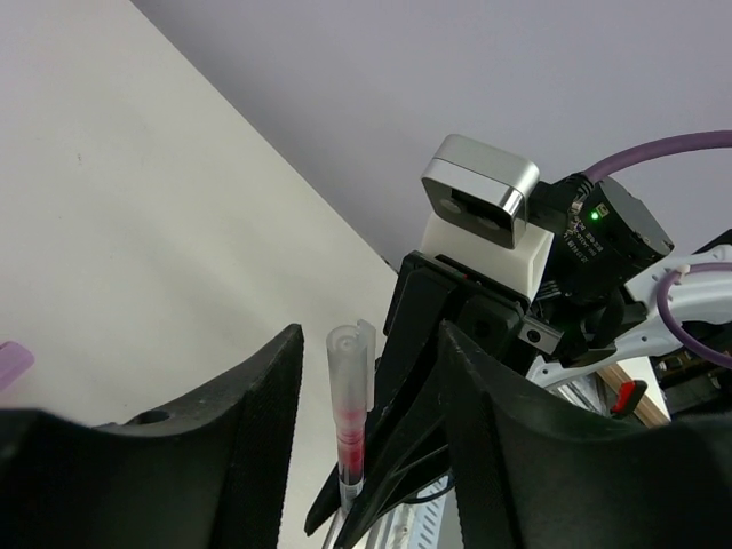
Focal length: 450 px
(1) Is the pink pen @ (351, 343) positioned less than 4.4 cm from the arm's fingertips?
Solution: yes
